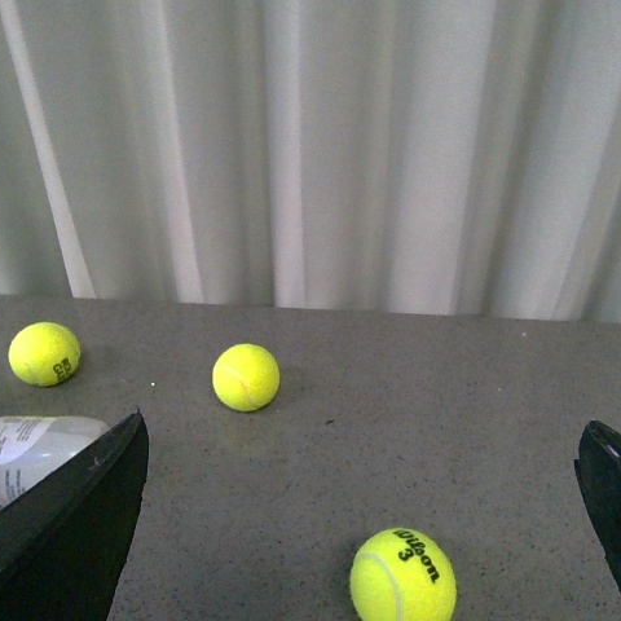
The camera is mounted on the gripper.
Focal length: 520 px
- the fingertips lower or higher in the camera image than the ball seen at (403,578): higher
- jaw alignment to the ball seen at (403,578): 4.6 cm to the right and 22.0 cm down
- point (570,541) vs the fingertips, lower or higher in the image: lower
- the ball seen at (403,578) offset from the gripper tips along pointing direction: 11.1 cm
